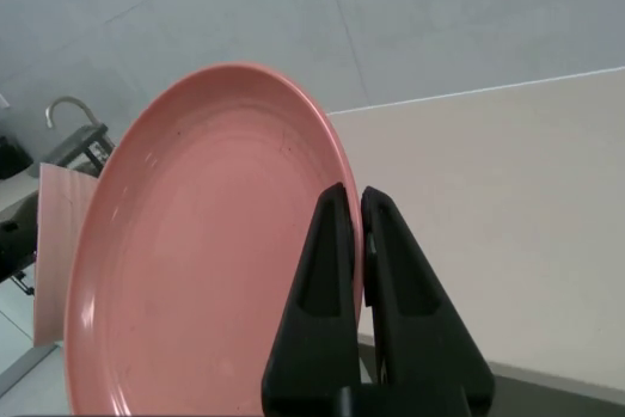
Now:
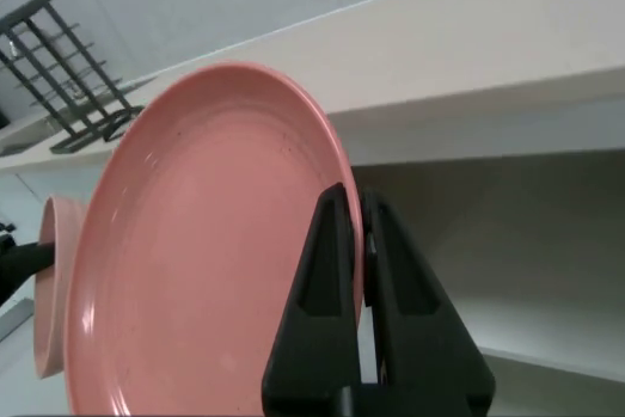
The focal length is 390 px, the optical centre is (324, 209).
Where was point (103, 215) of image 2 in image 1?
moved
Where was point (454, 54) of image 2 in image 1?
[501, 284]
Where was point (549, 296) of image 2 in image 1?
out of view
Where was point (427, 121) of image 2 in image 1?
hidden
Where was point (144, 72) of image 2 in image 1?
hidden
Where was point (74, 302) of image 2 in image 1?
moved
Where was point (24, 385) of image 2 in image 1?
out of view
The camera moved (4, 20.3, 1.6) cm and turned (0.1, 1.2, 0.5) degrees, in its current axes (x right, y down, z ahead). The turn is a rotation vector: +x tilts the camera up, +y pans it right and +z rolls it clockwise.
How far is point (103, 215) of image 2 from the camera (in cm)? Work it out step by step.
Same point in image 1: it moved, so can't triangulate
Depth ~ 18.3 cm
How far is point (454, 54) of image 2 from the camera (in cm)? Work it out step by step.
Same point in image 1: (501, 284)
Lens distortion: small
Corrected for the turn = (501, 284) rotated by (-0.1, -1.2, -0.5) degrees = (492, 283)
Disparity in y = 283 - 54 = 229 px
Pixels from centre = 283 - 209 = 74 px
Depth = (focal length * move down - pixels from centre * move ahead) / disparity = (390 * 20.3 - 74 * 1.6) / 229 = (7917 - 118.4) / 229 = 7798.6 / 229 = 34.1 cm
